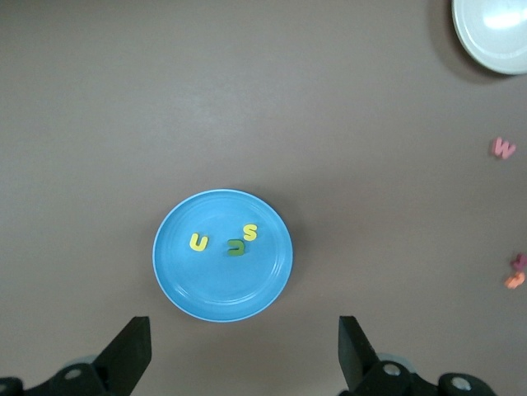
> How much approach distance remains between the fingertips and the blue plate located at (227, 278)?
308 millimetres
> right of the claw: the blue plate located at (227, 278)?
No
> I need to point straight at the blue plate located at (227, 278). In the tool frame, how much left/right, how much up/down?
Left by 48 millimetres; down by 80 millimetres
